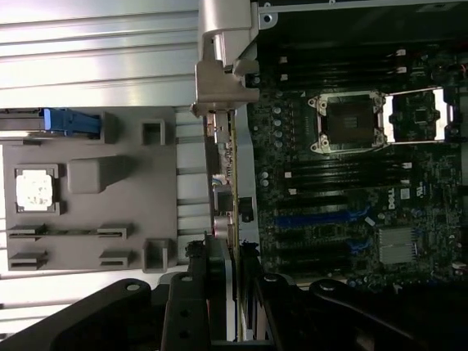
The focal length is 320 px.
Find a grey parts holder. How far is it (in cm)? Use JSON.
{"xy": [94, 207], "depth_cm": 41.0}
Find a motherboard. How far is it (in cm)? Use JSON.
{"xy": [357, 139], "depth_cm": 39.6}
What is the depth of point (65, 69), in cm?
40.7
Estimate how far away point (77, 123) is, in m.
0.300
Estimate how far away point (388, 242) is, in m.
0.400
